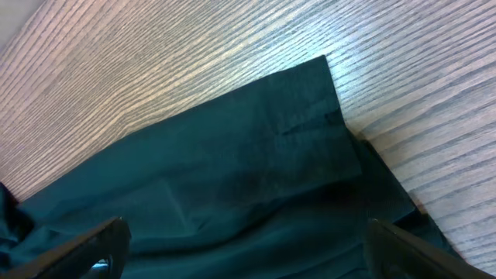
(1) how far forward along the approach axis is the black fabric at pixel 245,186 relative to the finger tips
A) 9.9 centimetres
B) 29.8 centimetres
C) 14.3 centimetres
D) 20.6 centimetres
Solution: A) 9.9 centimetres
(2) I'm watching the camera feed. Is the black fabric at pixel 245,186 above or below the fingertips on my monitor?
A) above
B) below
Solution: A) above
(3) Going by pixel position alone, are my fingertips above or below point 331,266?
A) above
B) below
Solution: A) above
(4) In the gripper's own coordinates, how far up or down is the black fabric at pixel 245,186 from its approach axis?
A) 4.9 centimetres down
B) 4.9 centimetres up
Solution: A) 4.9 centimetres down
